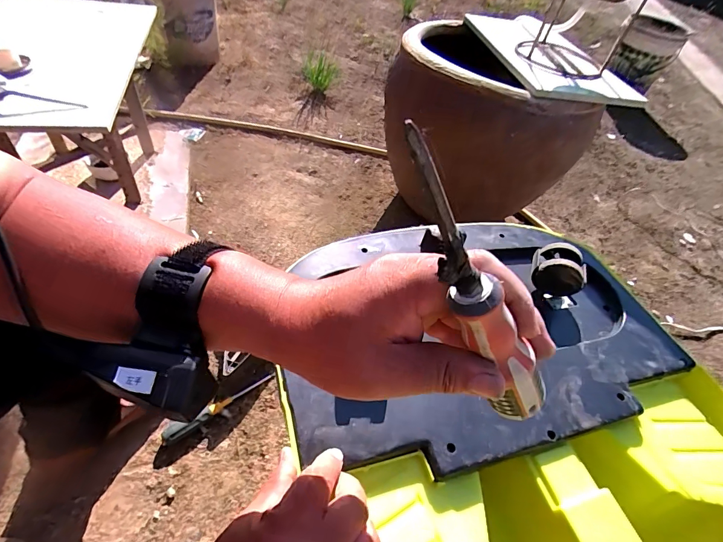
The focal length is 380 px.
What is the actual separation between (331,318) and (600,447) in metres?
0.332

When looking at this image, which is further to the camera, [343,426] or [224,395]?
[224,395]

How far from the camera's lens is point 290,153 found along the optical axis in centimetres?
136.6

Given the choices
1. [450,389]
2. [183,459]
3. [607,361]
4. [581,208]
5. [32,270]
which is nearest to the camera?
[450,389]

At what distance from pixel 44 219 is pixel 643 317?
0.572 meters

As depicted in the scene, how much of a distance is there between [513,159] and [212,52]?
1.572 m

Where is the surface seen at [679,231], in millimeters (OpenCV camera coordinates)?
(1004, -125, 1205)

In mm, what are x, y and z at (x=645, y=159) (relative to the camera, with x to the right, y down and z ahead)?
(1075, -421, 1443)

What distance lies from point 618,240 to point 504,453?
1.107 m

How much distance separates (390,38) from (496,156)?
143.7 cm

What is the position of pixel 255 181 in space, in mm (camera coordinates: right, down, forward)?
(-346, -290, 1240)

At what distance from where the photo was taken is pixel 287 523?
8.85 inches

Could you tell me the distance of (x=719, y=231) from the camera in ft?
4.020

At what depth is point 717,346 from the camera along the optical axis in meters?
0.948

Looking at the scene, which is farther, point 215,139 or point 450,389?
point 215,139

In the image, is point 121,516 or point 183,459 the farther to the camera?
point 183,459

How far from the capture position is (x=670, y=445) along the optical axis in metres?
0.364

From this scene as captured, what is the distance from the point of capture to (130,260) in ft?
0.758

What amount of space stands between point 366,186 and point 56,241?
1.086 meters

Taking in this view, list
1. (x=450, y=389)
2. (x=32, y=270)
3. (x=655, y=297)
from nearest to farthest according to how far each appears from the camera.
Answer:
1. (x=450, y=389)
2. (x=32, y=270)
3. (x=655, y=297)

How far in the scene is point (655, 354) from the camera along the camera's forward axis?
406 mm

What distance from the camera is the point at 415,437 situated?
32.3 cm

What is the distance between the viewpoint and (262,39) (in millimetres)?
2071
